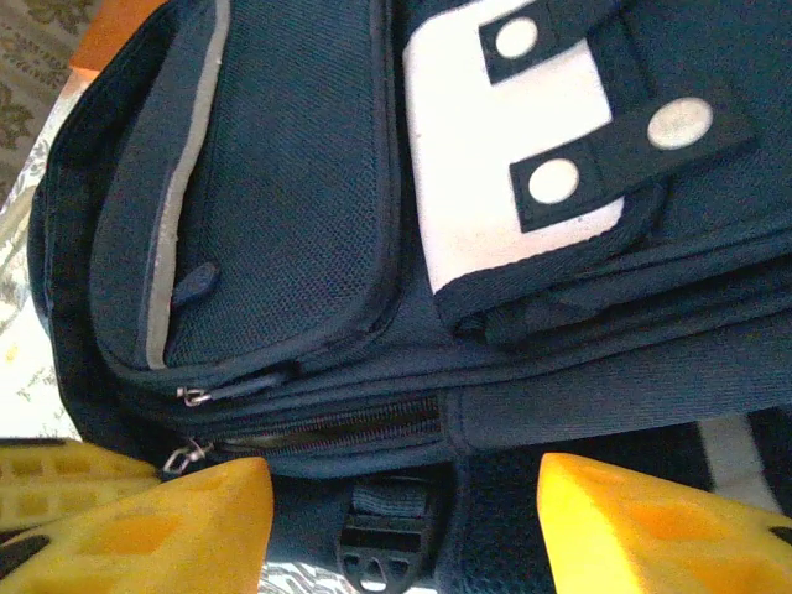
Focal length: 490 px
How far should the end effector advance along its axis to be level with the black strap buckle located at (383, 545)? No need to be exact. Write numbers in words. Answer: Three centimetres.
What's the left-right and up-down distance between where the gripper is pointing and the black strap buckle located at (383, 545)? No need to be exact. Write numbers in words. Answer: One centimetre left, then five centimetres down.
